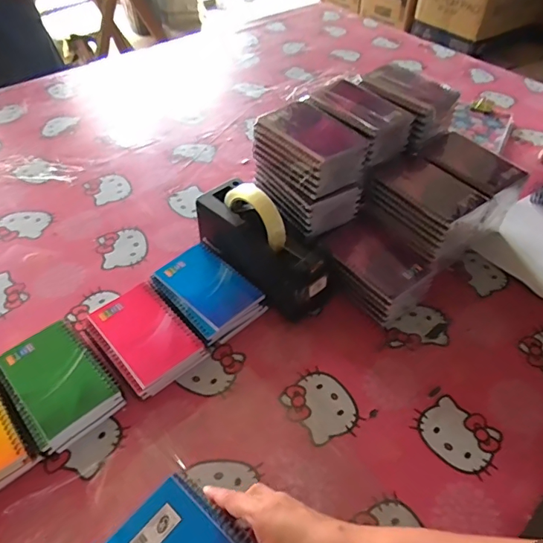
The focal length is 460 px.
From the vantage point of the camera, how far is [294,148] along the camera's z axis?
22.63 inches

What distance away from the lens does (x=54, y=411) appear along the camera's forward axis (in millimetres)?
485

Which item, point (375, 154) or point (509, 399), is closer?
point (509, 399)

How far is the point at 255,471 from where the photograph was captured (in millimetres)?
472

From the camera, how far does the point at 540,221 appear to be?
740mm

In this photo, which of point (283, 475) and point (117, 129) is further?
point (117, 129)

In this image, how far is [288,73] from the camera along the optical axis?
1084 mm

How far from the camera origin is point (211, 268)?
62.0 cm

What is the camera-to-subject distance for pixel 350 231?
651 mm

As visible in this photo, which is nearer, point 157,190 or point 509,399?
point 509,399

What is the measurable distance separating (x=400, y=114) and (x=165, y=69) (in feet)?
2.237

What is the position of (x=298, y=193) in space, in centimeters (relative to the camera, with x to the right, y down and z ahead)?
(3.5, -10.1, 59.6)

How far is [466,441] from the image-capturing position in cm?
49.9

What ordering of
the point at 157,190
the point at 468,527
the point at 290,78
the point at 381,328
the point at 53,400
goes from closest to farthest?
the point at 468,527 → the point at 53,400 → the point at 381,328 → the point at 157,190 → the point at 290,78

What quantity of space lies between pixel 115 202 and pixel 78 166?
0.137 m

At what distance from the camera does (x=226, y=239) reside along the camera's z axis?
2.005 feet

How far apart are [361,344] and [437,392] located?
0.102 meters

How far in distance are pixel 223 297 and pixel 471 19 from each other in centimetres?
180.7

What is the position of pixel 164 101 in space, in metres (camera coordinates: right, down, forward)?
(-0.226, -0.360, 0.975)

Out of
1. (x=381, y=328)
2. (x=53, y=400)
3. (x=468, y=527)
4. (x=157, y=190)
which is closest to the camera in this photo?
(x=468, y=527)

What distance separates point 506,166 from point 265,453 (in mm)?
507

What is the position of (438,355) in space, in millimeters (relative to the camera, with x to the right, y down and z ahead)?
(206, 103, 568)

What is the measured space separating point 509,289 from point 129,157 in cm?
66.7
